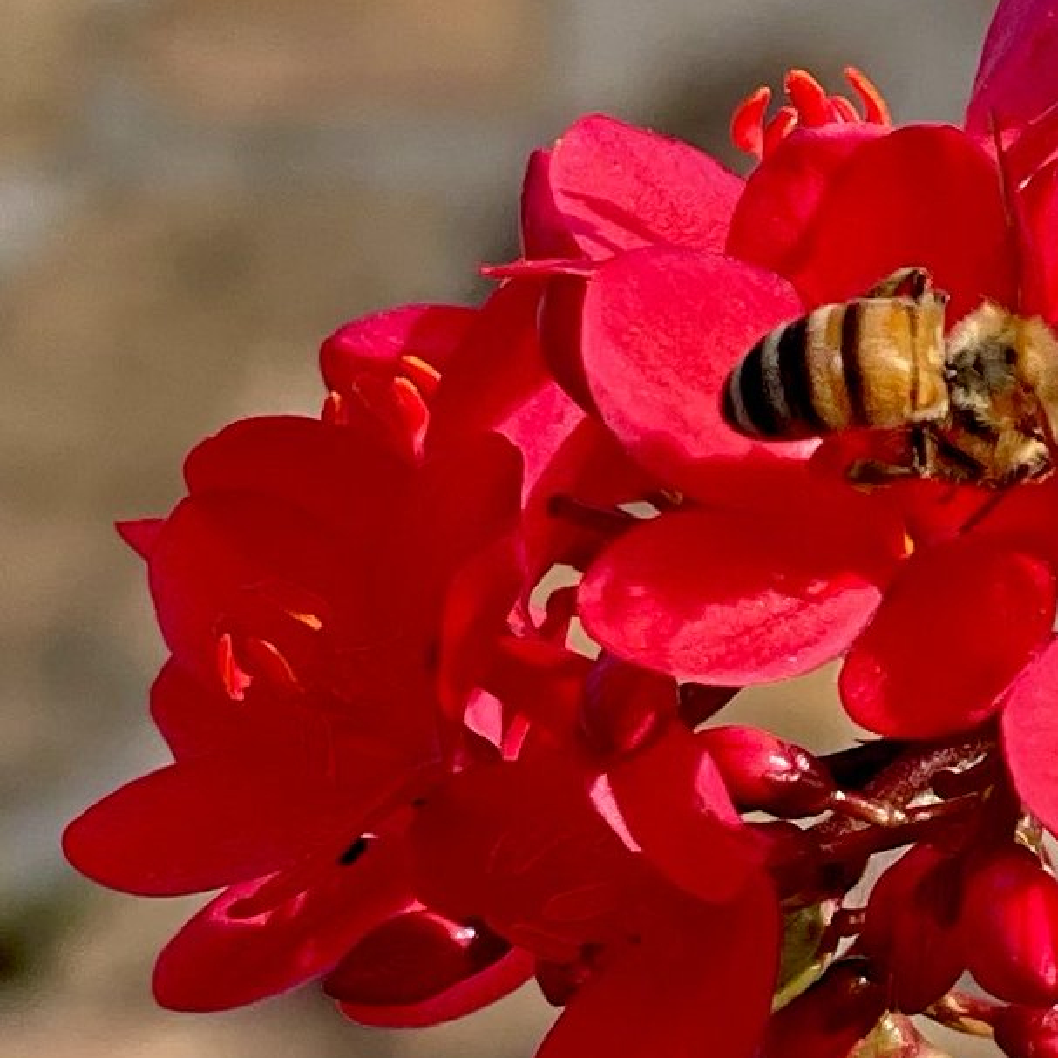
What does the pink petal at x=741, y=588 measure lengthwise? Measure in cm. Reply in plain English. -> The physical length of the pink petal at x=741, y=588 comes to roughly 1.2 cm.
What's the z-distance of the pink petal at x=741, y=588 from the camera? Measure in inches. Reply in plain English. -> The camera is separated from the pink petal at x=741, y=588 by 5.3 in.
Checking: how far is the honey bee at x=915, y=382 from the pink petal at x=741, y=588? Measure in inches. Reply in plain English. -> The distance of the honey bee at x=915, y=382 from the pink petal at x=741, y=588 is about 0.4 in.
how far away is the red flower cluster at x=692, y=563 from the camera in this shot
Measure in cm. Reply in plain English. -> Relative to the camera, the red flower cluster at x=692, y=563 sits at a depth of 13.4 cm.
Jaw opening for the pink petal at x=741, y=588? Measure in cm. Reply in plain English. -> In reality, the pink petal at x=741, y=588 is 0.6 cm wide.
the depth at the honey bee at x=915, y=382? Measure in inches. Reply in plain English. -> The honey bee at x=915, y=382 sits 5.3 in from the camera.
